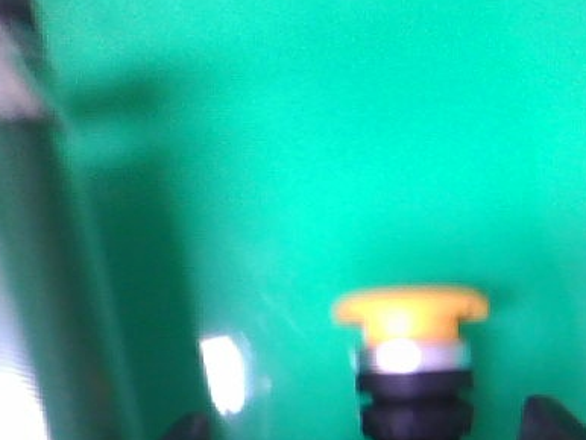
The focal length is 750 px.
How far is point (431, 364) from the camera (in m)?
0.16
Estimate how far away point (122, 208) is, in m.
0.20
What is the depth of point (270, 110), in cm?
20.7
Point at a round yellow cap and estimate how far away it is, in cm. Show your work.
Location: (419, 311)
Opposite edges: (410, 287), (412, 339)
Size in the image = sqrt((412 - 410)^2 + (339 - 287)^2) = 52 px
True size: about 1.1 cm
Depth = focal length * true size / size in the image = 750 * 1.1 / 52 = 15.9 cm
